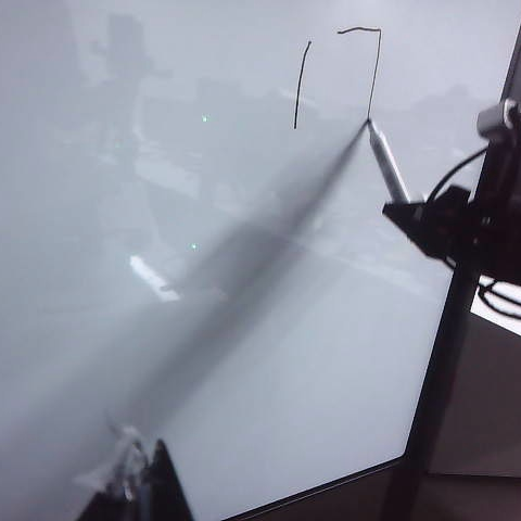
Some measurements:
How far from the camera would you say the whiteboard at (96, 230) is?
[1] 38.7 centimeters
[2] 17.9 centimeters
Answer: 1
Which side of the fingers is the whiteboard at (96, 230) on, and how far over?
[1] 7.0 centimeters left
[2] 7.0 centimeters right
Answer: 1
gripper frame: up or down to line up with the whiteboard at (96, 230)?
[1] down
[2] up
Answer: 1
